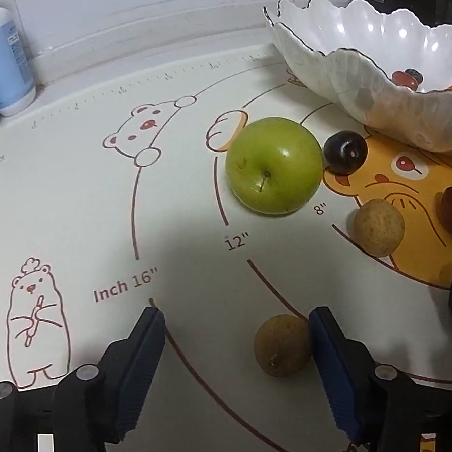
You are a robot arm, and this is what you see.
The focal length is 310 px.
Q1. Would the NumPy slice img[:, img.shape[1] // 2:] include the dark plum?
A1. yes

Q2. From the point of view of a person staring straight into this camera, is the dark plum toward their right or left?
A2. left

